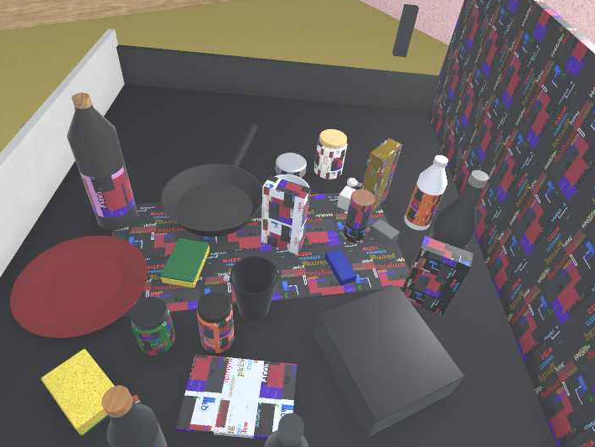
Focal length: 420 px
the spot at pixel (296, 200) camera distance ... 848 millimetres
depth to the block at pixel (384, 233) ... 980 millimetres
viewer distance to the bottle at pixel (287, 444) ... 482 millimetres
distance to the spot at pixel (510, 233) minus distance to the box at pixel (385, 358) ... 184 millimetres
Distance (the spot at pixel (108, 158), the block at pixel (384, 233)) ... 615 millimetres
